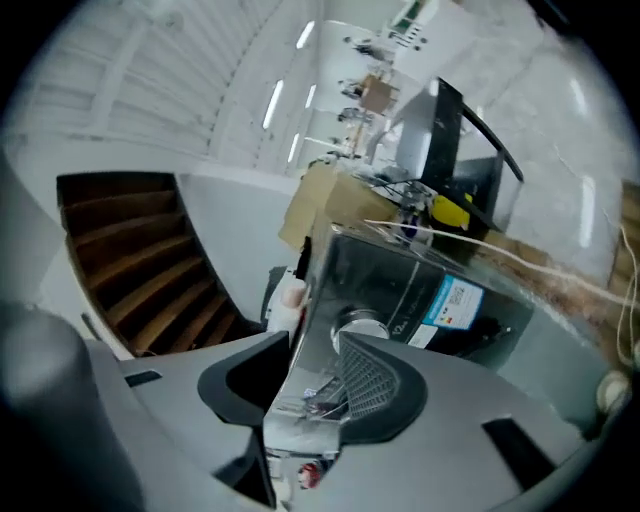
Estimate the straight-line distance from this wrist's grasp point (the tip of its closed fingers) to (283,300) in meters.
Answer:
0.097

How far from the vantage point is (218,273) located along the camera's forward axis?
1.605 metres

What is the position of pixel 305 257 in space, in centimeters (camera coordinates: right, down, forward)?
(-3.6, 0.1, 41.7)

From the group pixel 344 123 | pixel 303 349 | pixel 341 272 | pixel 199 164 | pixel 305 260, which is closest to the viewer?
pixel 341 272

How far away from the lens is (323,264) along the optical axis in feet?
0.492

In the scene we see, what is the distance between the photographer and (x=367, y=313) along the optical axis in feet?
0.520

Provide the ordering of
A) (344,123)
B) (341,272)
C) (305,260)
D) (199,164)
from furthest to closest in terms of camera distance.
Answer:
(344,123)
(199,164)
(305,260)
(341,272)

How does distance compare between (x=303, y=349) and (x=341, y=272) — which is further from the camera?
(x=303, y=349)

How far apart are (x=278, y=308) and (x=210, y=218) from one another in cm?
171.7

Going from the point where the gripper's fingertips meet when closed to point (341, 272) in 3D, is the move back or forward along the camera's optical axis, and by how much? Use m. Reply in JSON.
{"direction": "forward", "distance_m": 0.043}

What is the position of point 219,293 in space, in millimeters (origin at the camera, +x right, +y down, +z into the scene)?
(-1200, 442, 1619)

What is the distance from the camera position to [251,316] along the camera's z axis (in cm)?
186.5

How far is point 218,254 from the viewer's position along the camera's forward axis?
1536mm

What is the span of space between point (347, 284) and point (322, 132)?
611.1 centimetres

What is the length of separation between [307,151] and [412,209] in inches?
204.07

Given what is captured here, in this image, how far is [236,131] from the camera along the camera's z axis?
197.0 centimetres

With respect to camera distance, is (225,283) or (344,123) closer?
(225,283)

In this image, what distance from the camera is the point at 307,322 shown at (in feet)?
0.556

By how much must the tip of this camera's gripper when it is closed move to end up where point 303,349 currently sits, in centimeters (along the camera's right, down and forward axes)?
(-1.2, 6.7, 7.2)

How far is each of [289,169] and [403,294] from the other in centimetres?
590.7

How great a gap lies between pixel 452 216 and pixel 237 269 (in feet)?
6.515

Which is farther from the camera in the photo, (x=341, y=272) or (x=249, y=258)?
(x=249, y=258)

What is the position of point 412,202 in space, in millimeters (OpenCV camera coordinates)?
(734, -427, 1031)

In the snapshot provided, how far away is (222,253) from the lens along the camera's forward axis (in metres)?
1.540

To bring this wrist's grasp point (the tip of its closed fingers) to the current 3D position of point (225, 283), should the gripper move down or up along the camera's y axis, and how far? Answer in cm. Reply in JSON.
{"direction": "down", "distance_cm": 26.9}

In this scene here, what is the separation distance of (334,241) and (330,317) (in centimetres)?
8.6

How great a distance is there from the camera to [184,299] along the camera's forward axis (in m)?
1.107
